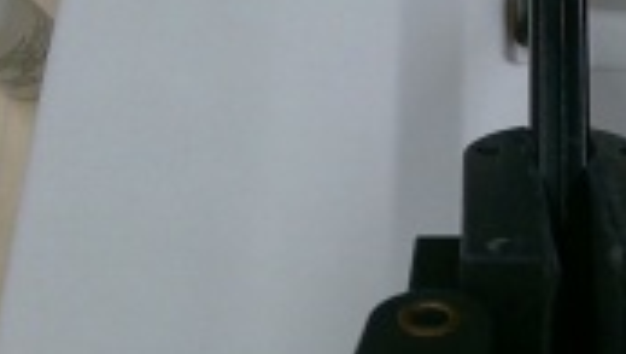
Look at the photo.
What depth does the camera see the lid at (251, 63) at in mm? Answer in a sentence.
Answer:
The lid at (251, 63) sits about 153 millimeters away.
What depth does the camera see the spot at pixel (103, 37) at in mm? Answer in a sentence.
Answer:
The spot at pixel (103, 37) sits about 158 millimeters away.
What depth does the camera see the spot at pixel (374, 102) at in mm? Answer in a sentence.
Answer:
The spot at pixel (374, 102) sits about 148 millimeters away.
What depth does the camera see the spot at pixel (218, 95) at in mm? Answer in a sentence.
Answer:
The spot at pixel (218, 95) sits about 152 millimeters away.
